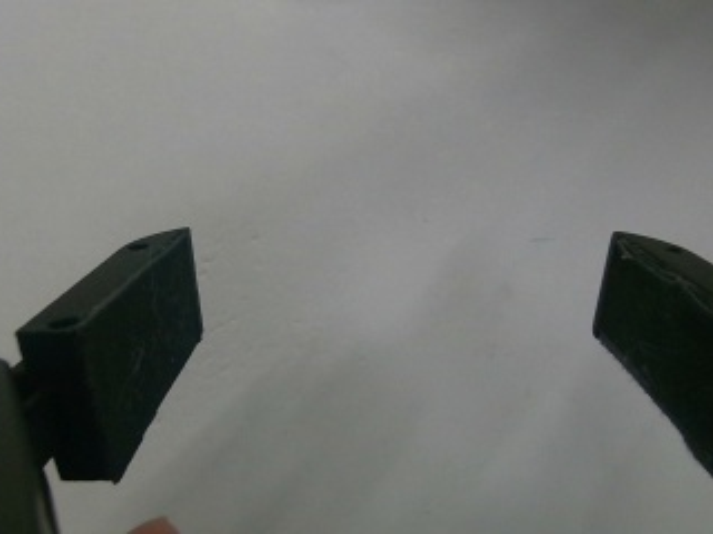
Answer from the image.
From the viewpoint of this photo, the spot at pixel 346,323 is 14.2 cm away.
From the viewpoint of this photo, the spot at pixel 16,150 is 17.0 cm away.
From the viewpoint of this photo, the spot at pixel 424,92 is 19.2 cm away.
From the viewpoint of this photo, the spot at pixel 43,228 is 15.5 cm away.
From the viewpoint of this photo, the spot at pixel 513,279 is 15.2 cm away.
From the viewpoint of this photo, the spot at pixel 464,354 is 13.9 cm away.
